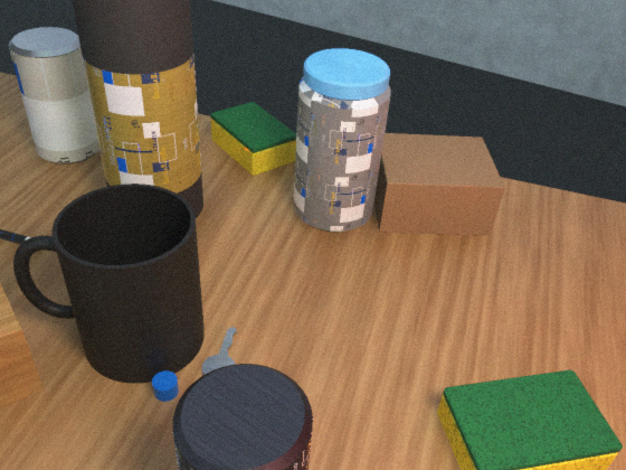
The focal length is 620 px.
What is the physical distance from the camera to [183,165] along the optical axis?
552mm

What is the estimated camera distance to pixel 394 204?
0.579 m

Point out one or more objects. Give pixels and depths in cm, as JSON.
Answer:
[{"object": "can", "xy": [55, 94], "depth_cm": 60.6}, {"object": "sponge", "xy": [525, 431], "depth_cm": 39.9}, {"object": "cap", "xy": [166, 386], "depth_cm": 42.9}]

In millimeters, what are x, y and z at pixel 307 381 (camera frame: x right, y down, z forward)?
(-4, 109, 456)

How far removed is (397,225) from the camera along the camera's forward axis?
59.5 cm

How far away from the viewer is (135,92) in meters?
0.492

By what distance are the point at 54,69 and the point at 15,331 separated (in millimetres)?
297

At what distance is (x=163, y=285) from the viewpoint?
0.399m

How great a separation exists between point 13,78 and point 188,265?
53.5 centimetres

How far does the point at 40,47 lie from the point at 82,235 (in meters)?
0.245

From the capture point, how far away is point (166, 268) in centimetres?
39.2

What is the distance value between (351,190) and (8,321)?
298 millimetres

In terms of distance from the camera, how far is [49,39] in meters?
0.603

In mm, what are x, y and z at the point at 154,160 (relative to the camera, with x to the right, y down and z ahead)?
(-134, -63, 533)

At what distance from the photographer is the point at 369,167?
0.556 meters
